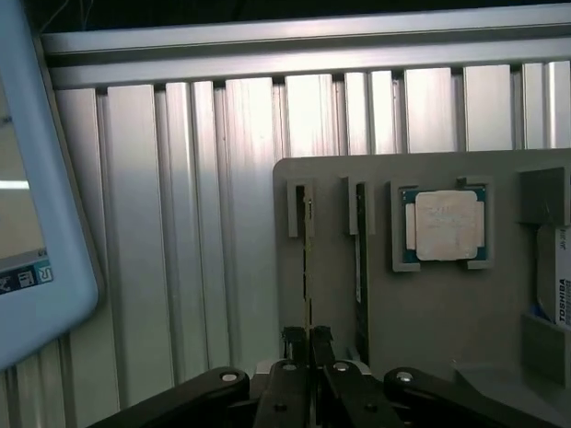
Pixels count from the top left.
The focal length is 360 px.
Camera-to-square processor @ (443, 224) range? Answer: 0.22 m.
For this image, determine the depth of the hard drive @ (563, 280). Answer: 0.21 m.
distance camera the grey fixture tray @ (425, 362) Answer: 0.24 m.
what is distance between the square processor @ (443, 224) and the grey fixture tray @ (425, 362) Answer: 0.09 m.
